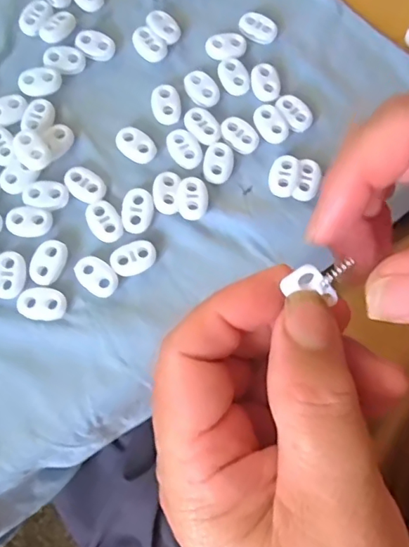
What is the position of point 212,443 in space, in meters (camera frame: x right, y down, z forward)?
(0.002, 0.045, 0.136)

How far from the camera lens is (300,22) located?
0.933ft

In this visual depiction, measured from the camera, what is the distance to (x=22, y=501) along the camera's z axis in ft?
0.873

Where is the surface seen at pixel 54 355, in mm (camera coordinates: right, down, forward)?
(-70, 38, 234)

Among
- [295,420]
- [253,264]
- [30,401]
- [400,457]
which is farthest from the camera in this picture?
[253,264]

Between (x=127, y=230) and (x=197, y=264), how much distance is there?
0.038 metres

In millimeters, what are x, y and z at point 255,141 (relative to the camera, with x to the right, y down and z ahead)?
(27, -69, 262)

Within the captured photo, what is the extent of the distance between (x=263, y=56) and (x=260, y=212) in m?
0.092

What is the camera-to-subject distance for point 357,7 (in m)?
0.290

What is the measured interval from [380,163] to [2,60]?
225 mm

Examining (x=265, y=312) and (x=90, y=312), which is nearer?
(x=265, y=312)

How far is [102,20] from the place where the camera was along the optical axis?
0.277 m

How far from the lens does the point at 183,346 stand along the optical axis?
0.142 meters

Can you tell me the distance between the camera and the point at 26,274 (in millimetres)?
239

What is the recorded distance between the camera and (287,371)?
13.9 cm

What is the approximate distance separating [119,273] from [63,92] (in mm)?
107

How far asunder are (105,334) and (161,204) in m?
0.069

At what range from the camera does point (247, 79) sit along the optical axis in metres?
0.270

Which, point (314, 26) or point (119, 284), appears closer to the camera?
point (119, 284)

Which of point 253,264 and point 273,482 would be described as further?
point 253,264

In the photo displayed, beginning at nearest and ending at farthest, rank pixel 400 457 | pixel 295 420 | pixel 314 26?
pixel 295 420, pixel 400 457, pixel 314 26

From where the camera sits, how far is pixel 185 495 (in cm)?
13.5

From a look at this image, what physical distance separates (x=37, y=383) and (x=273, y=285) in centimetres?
13.6
